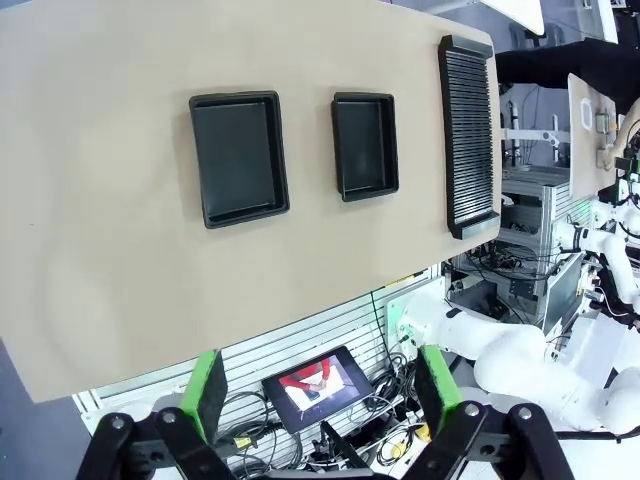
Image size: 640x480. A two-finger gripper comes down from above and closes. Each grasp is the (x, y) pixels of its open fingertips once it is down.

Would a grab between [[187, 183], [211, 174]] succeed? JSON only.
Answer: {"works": true}

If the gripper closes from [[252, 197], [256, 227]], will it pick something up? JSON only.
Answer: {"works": true}

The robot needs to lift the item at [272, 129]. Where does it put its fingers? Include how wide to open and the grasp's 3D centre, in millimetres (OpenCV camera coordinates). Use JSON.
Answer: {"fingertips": [[261, 162], [287, 160]], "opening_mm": 47, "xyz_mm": [-72, -132, 559]}

